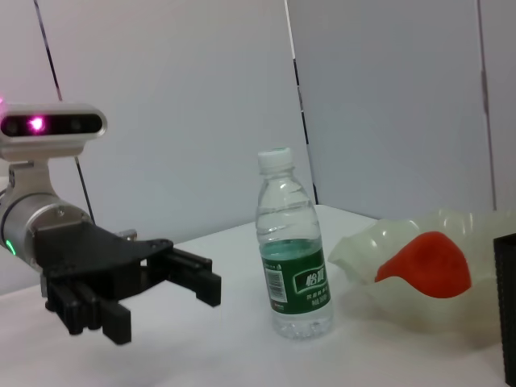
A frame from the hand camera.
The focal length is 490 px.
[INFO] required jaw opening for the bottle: 5.8cm.
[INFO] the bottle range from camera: 44.2cm.
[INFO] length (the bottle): 17.8cm.
